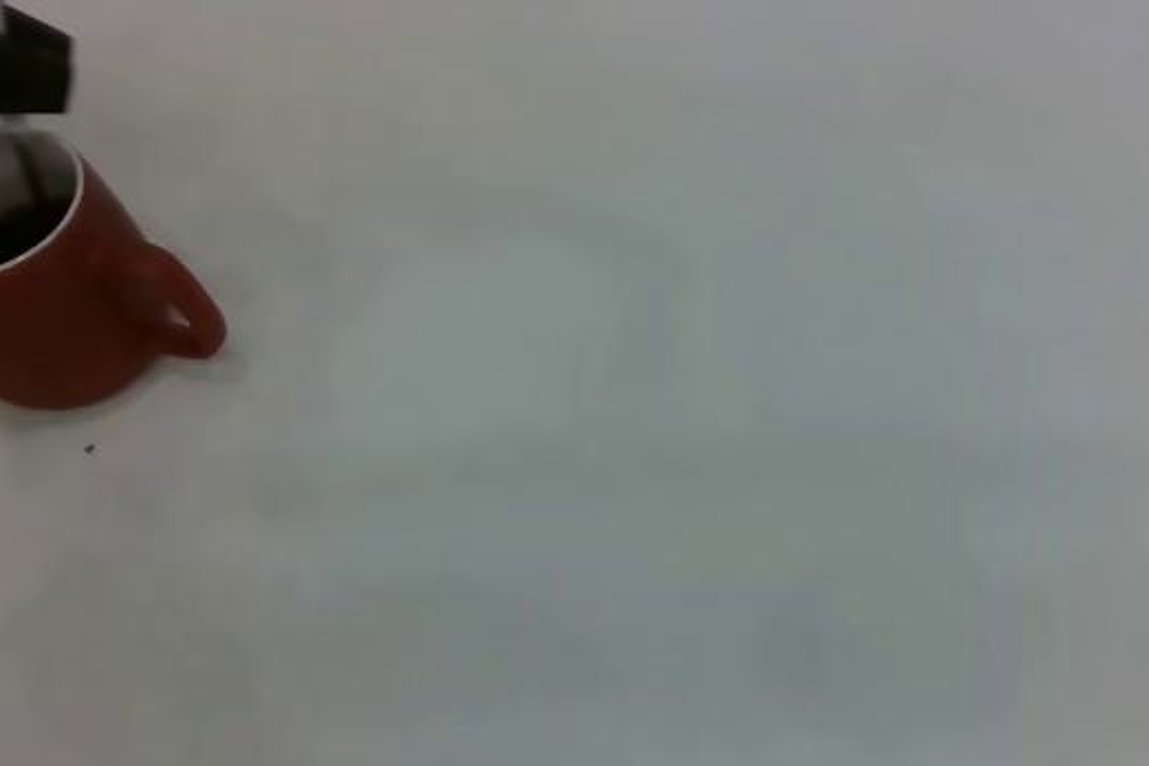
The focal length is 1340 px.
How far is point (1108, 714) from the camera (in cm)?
49.8
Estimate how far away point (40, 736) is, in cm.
50.4
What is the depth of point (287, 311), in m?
0.602
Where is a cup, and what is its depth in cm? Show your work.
Location: (42, 307)
Edges: (84, 159), (84, 406)
Apparent size = 406 - 159 = 247 px
True size: about 10.5 cm
Depth = focal length * true size / apparent size = 1340 * 10.5 / 247 = 57.0 cm
